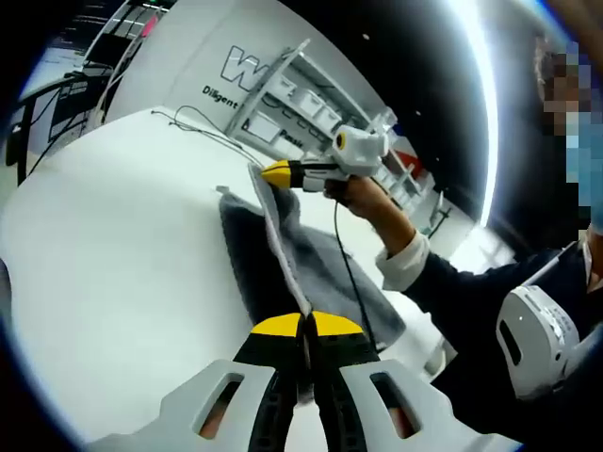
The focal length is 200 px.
Is it more than 5 m from the camera to pixel (390,141)? Answer: Nope.
What distance separates pixel (297,82) from the camera? I need it in metres. Answer: 2.25 m.
Depth to pixel (230,296), please. I need it in metres. Answer: 0.16 m.
Tell me the distance from the viewpoint to pixel (417,327). I need it in metres. Answer: 0.36 m.
